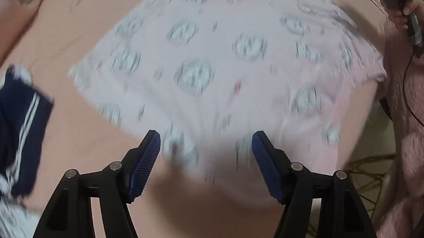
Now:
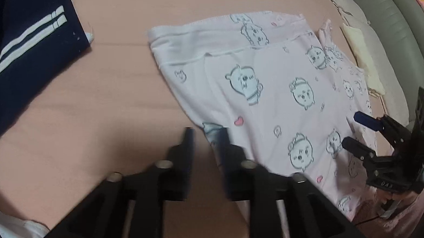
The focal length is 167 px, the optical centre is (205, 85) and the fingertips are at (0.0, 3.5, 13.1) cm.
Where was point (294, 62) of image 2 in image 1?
[172, 17]
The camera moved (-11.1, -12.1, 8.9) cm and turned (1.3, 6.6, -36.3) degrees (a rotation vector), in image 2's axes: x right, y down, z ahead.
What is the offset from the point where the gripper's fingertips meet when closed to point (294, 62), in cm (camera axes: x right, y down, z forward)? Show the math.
Match in image 1: (172, 17)
Lens distortion: too large to triangulate
Depth by eye ≈ 18.3 cm
Right of the camera ≈ 10.9 cm
Down from the camera ≈ -2.9 cm
From the fingertips = (right, down, depth) - fingertips = (10.9, -2.9, 18.3) - (0.0, 3.5, 13.1) = (10.9, -6.4, 5.2) cm
If I closed now, would that point be between the fingertips? no
